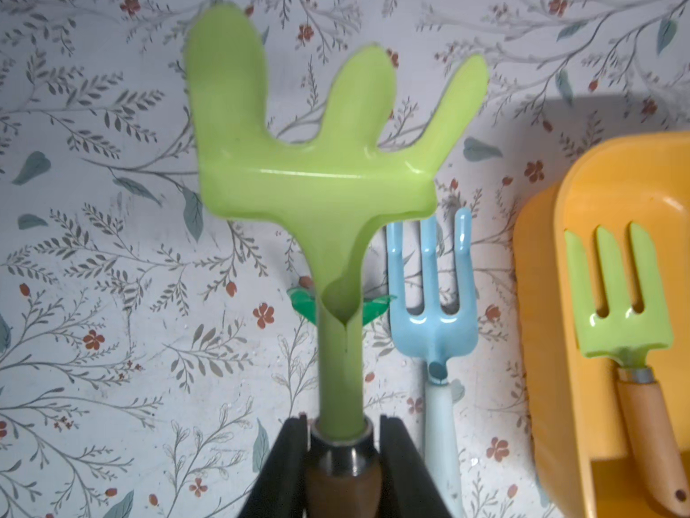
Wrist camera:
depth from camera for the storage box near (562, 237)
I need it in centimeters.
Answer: 17.5 cm.
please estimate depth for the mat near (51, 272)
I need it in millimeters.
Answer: 223 mm.
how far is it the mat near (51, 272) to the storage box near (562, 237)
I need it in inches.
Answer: 13.9 in.
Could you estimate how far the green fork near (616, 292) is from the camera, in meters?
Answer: 0.225 m.
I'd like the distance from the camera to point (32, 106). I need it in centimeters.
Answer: 23.3 cm.
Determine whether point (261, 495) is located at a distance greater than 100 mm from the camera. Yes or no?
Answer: No.
